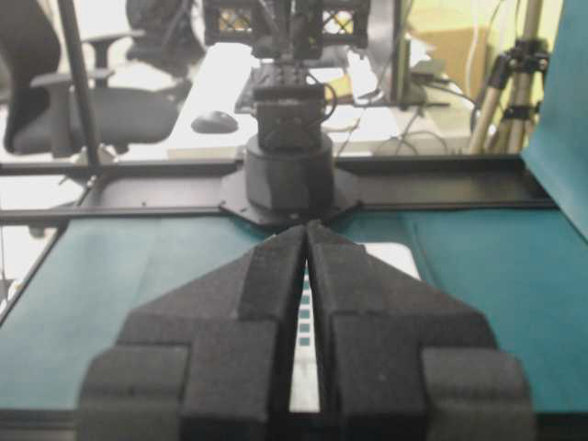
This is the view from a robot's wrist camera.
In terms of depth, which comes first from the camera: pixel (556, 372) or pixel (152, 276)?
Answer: pixel (556, 372)
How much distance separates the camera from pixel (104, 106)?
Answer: about 176.5 centimetres
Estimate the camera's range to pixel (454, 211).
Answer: about 75.1 centimetres
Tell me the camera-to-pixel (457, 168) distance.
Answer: about 87.1 centimetres
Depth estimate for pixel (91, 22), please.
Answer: about 236.5 centimetres
